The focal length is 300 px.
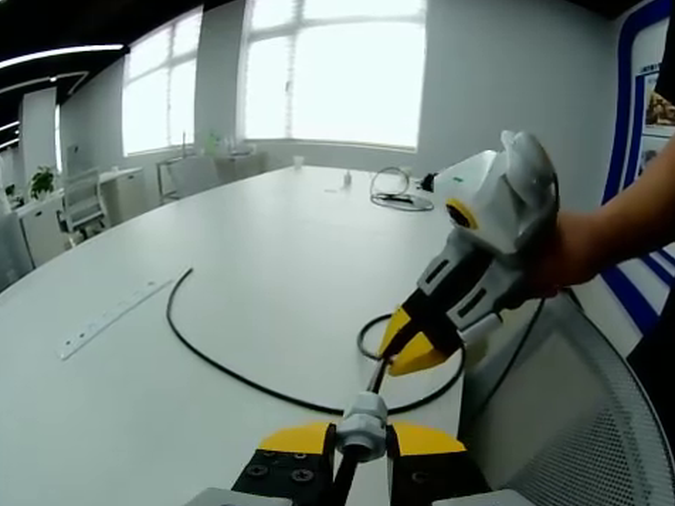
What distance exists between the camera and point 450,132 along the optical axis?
2.120 metres

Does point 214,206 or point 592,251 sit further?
point 214,206

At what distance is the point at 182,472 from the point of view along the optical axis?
21.6cm

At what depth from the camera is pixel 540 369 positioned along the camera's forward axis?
0.835 ft

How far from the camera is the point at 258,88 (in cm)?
266.4

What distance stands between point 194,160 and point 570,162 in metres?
2.672

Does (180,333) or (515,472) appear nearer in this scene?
(515,472)

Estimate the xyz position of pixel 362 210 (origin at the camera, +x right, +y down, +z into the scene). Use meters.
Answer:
(0.090, -0.158, 1.102)

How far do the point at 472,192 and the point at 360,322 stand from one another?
34.3cm

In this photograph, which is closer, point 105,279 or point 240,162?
point 105,279

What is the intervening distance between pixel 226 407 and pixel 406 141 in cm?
244.2

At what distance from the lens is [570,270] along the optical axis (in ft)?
0.606

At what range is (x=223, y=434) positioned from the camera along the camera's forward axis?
0.889 feet

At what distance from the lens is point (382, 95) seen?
2282mm

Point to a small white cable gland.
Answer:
(360, 420)

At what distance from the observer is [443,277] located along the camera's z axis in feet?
0.796

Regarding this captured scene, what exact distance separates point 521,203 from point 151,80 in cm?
472.1

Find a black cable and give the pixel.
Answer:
(240, 377)

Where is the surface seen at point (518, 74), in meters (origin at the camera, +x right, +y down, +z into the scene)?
(1.336, -1.447, 1.714)
